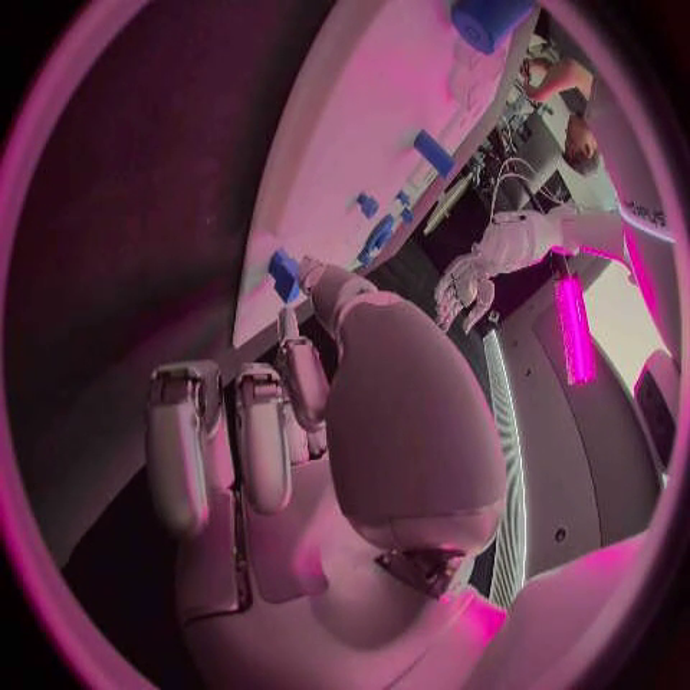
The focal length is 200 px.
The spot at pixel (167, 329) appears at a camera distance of 3 inches.
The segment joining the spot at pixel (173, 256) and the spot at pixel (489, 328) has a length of 133 inches.
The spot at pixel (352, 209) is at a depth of 6 inches.
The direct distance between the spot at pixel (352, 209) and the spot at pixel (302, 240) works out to 2 inches.
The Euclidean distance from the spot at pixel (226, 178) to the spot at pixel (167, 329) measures 3 inches.
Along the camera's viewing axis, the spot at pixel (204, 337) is 5 inches out.
